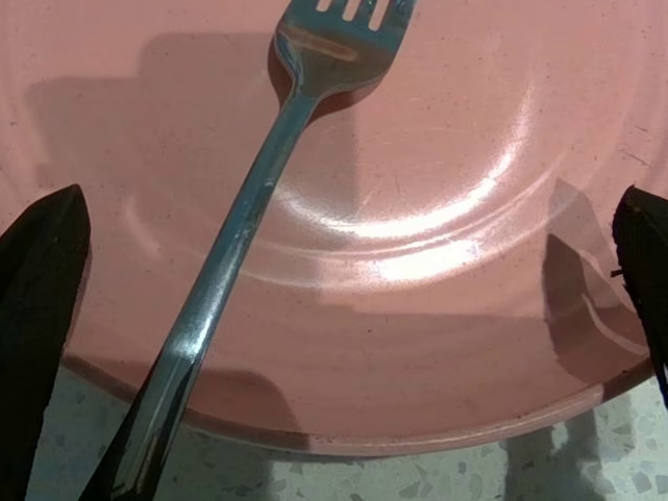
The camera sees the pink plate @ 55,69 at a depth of 14.6 centimeters.
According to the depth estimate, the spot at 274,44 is 15.4 centimeters from the camera.
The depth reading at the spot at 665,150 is 15.1 centimeters.
